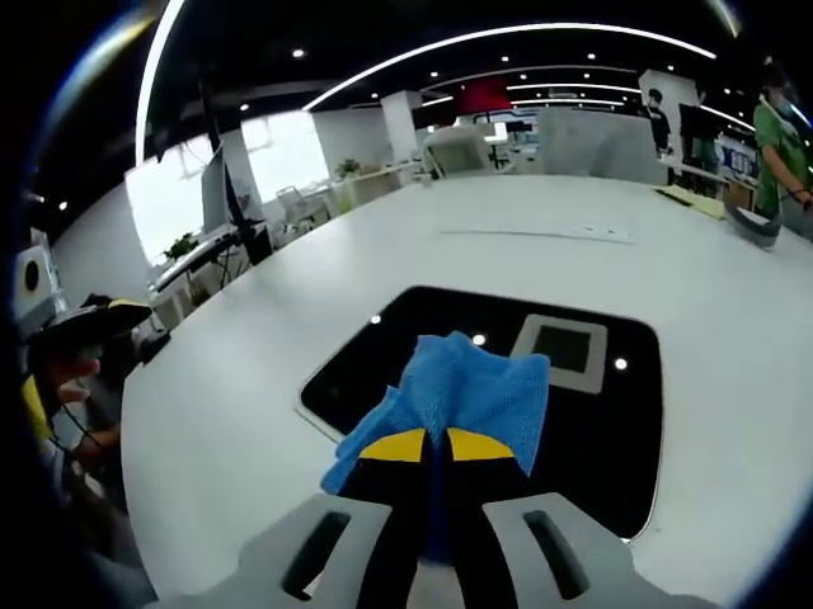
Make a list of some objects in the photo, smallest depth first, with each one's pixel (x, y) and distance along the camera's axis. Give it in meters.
1. black glass scale: [600, 449], 0.096 m
2. computer monitor: [214, 182], 0.523 m
3. office chair: [449, 152], 1.563 m
4. office chair: [295, 207], 3.424 m
5. green potted plant: [349, 166], 3.532 m
6. computer monitor: [512, 126], 4.819 m

